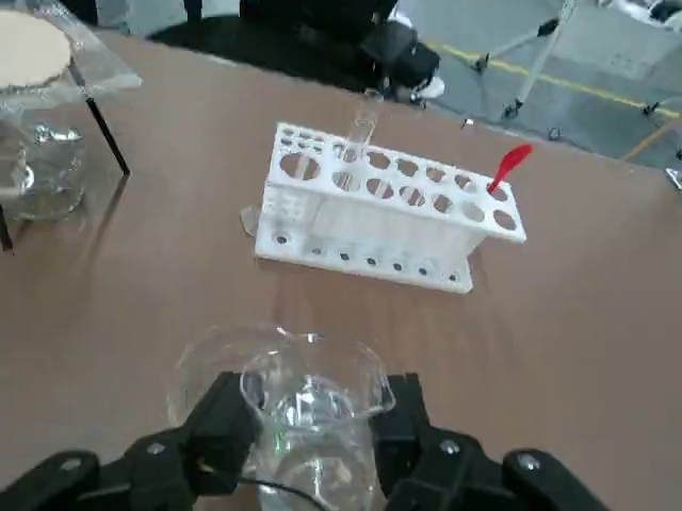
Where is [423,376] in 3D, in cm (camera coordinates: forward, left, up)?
(35.6, -6.8, -10.1)

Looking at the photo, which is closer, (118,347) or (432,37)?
(118,347)

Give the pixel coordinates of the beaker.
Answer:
[310, 414]

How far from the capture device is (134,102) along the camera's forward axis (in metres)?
0.439

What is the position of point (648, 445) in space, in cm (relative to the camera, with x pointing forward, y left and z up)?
(38.4, -28.5, -17.4)

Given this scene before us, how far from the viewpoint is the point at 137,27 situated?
1.724m

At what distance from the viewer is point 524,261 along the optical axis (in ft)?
1.576

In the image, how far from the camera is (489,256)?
46.8 centimetres

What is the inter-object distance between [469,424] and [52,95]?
37.8cm

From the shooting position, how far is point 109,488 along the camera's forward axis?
87 millimetres

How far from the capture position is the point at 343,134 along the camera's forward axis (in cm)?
51.5

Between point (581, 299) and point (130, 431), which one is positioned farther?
point (581, 299)

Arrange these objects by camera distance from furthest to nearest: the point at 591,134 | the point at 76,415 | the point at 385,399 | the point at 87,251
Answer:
the point at 591,134, the point at 87,251, the point at 76,415, the point at 385,399

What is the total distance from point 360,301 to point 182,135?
0.257 metres

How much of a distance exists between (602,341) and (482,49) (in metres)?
2.738

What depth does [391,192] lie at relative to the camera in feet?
1.120

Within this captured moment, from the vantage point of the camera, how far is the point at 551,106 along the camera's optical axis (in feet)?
8.307

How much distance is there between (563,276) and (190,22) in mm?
1211
